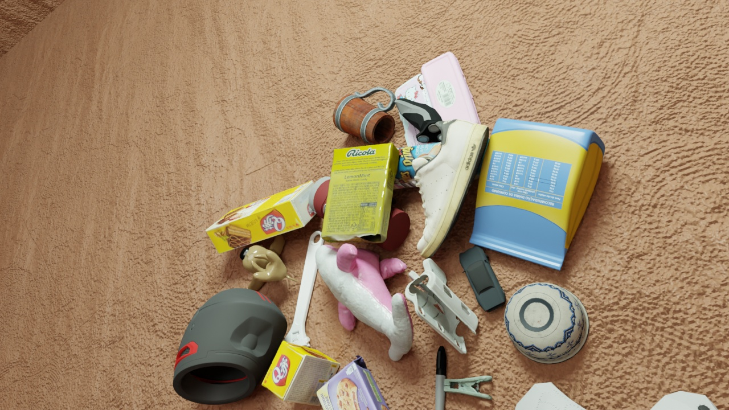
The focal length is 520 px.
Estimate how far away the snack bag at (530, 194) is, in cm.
81.1
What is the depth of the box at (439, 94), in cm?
101.1
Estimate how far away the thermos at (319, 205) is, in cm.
99.2
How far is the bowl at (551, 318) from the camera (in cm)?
74.5
